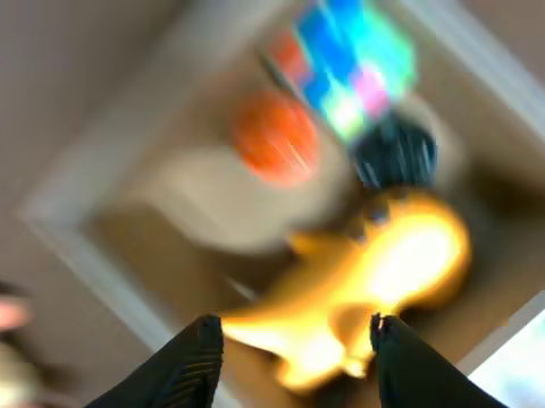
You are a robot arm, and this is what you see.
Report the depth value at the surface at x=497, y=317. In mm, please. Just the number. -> 164
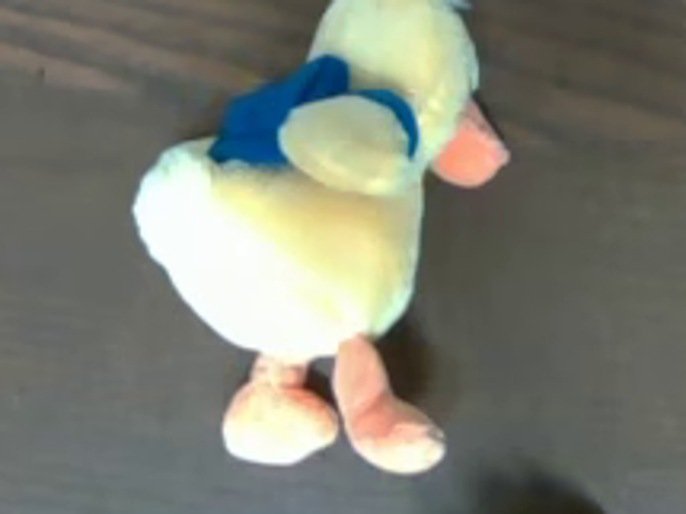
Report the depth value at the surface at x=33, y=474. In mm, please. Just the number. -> 334
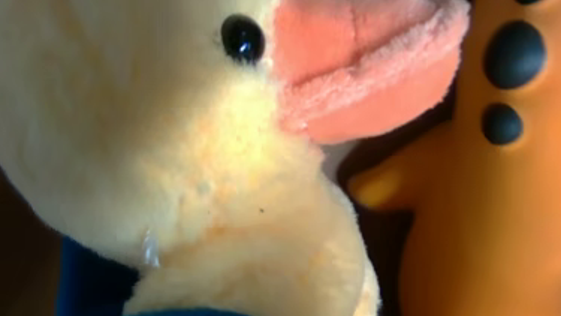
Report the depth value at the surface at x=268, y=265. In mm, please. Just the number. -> 77
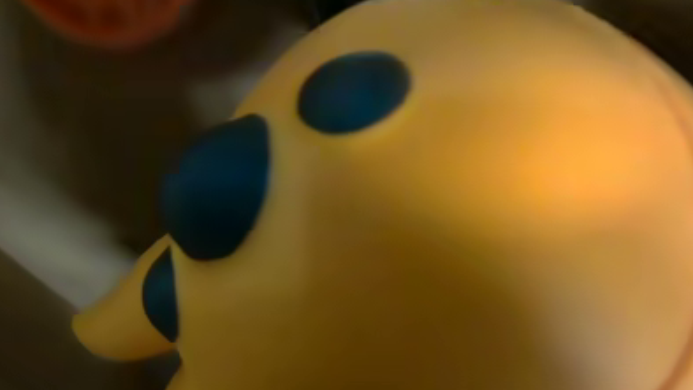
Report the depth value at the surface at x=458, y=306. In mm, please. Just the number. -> 66
